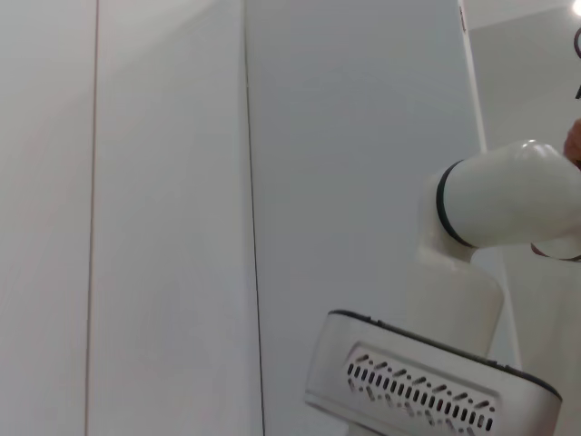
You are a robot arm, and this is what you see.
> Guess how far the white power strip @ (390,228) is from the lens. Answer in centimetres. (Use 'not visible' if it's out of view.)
not visible
> Give a pixel on a pale panelled wall, and its distance along the optical axis in centimetres. (Use 'not visible' if it's out of view.)
(182,182), 78.1 cm
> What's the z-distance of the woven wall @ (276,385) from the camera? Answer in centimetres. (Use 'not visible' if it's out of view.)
not visible
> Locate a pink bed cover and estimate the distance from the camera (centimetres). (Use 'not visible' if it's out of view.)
not visible
